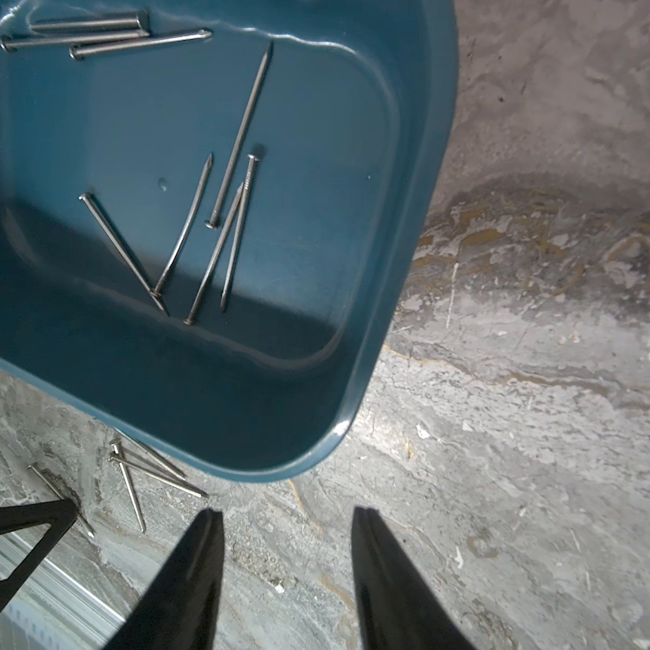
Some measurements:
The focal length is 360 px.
Q: Alignment to the nail located at column 237, row 145, two components please: lateral and vertical. Roughly is fine. Write numbers in words.
A: Left: three centimetres, then up: eight centimetres.
Q: Estimate how far from the lens the nail located at column 237, row 145 is. Roughly is fine. Write numbers in words.
A: Seventeen centimetres.
